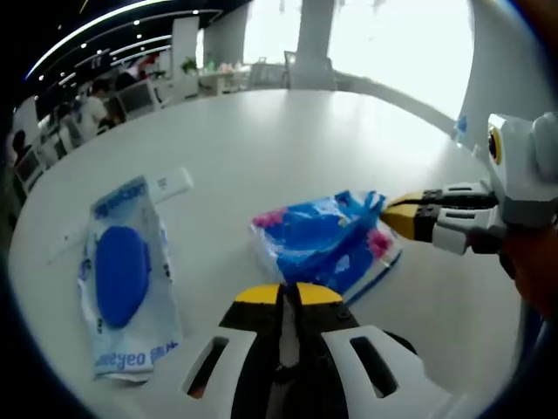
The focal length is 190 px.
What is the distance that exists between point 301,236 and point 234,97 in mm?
710

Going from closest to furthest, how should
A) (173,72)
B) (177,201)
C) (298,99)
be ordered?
(177,201)
(298,99)
(173,72)

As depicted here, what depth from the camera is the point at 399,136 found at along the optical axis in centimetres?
48.9

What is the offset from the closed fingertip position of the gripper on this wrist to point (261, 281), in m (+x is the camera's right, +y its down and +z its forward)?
(-0.019, 0.013, 0.018)

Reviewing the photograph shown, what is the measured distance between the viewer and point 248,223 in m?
0.186

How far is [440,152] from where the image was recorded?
48.9cm

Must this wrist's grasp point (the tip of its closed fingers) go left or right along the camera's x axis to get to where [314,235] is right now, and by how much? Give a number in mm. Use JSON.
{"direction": "right", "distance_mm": 24}

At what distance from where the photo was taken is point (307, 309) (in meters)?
0.079

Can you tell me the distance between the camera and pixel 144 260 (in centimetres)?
12.2

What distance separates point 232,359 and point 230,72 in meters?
3.157

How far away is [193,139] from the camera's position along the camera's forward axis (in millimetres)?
325

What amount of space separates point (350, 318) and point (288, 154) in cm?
26.6

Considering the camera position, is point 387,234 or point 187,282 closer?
point 187,282

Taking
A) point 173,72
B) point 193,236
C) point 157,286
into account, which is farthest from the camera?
point 173,72

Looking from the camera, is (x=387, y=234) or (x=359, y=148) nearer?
(x=387, y=234)

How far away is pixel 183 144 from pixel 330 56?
2446 millimetres

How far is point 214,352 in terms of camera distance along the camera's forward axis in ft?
0.162

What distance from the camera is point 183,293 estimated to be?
12.3 cm

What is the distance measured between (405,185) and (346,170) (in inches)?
4.52

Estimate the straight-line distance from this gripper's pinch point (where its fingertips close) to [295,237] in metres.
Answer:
0.030

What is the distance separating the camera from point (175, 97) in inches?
71.53

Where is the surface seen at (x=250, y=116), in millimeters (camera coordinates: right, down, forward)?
(-95, -230, 441)

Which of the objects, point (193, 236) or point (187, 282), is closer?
point (187, 282)

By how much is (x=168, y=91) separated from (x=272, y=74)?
147.2cm

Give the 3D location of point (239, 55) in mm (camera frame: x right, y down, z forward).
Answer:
(-1080, -3379, 3099)

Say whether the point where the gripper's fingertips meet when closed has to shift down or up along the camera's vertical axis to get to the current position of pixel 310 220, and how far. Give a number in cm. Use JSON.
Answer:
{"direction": "up", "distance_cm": 3.8}

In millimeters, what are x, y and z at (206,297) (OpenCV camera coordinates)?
(-65, 74, 125)
